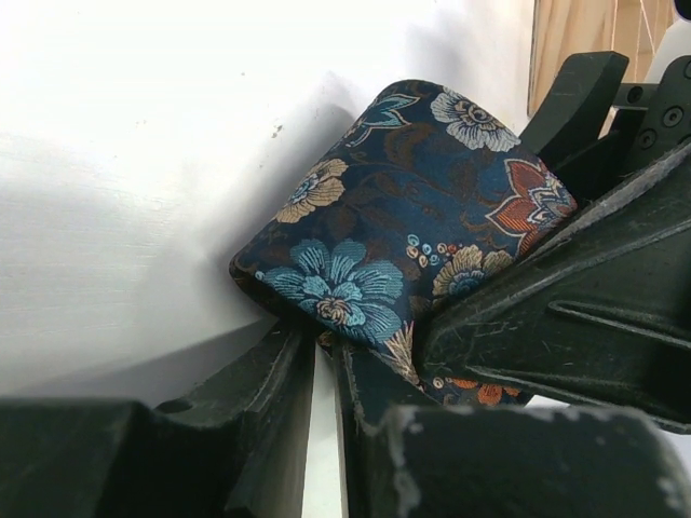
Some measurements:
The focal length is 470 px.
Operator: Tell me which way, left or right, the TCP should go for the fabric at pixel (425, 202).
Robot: My answer: right.
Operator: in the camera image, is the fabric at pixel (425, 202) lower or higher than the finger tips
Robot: In the camera image, the fabric at pixel (425, 202) appears higher than the finger tips.
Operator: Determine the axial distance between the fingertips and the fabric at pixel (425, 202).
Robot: The fabric at pixel (425, 202): 6 mm.
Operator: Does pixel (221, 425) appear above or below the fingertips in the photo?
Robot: Pixel (221, 425) appears below the fingertips in the photo.
